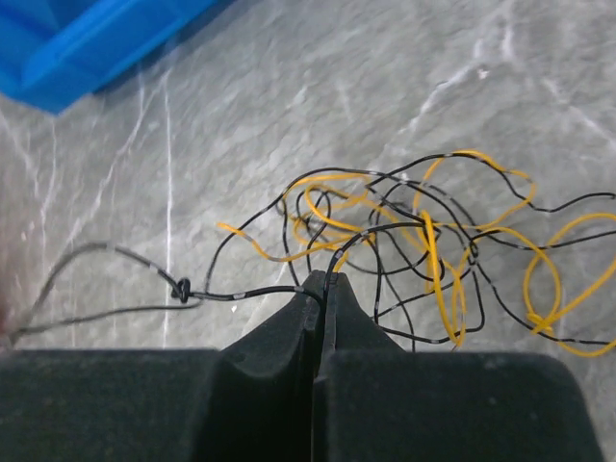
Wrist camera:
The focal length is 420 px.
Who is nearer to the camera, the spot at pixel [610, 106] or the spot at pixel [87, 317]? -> From the camera's viewpoint, the closer of the spot at pixel [610, 106] and the spot at pixel [87, 317] is the spot at pixel [610, 106].
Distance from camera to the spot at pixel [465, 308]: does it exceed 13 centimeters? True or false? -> true
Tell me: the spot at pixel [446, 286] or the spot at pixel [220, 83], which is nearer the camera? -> Between the spot at pixel [446, 286] and the spot at pixel [220, 83], the lens is nearest to the spot at pixel [446, 286].
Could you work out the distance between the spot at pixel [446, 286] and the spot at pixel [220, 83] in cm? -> The real-world distance between the spot at pixel [446, 286] and the spot at pixel [220, 83] is approximately 19.1 centimeters.
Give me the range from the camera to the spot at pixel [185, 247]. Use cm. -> From the lens, the spot at pixel [185, 247] is about 27.7 centimeters away.
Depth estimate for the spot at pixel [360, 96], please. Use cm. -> From the lens, the spot at pixel [360, 96] is about 24.5 centimeters away.
